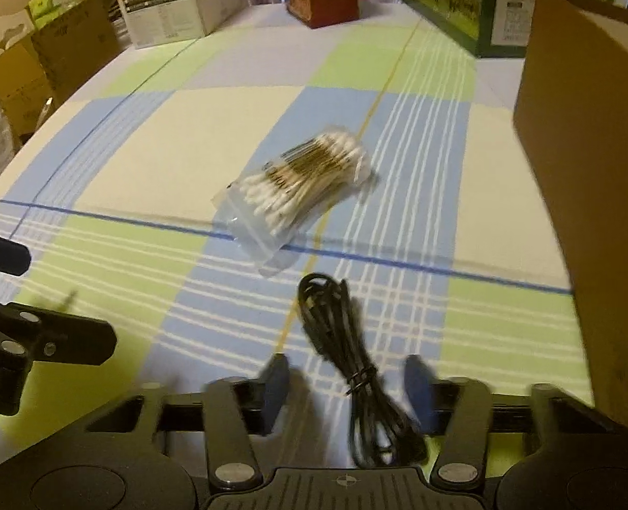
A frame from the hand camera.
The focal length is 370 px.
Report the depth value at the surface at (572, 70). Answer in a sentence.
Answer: It's about 15.0cm away.
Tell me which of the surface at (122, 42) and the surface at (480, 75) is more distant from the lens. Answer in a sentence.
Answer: The farther one is the surface at (122, 42).
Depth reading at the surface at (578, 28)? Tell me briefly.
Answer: About 13.3cm.
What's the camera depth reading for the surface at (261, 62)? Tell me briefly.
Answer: Around 36.8cm.
